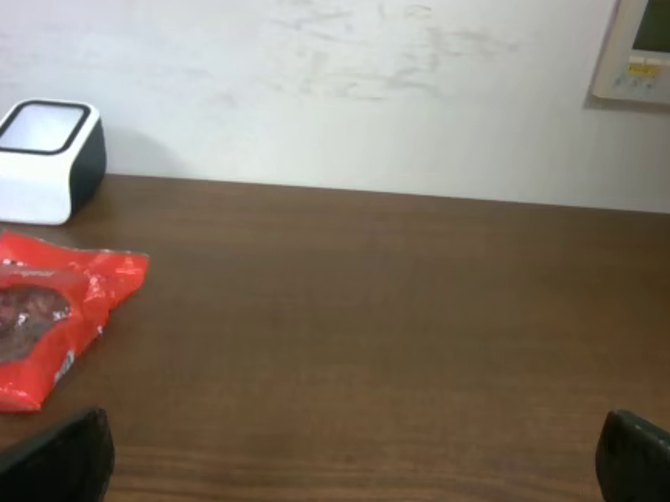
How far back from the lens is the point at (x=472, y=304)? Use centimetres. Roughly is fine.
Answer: That's 44 centimetres.
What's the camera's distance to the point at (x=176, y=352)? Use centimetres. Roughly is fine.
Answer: It's about 35 centimetres away.
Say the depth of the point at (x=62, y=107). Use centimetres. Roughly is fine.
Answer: The camera is 54 centimetres from the point at (x=62, y=107).
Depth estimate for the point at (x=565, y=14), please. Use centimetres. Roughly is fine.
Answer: Its depth is about 55 centimetres.
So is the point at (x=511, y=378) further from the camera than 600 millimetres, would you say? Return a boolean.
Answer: false
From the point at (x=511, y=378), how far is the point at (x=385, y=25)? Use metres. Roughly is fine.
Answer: Around 0.40 metres.
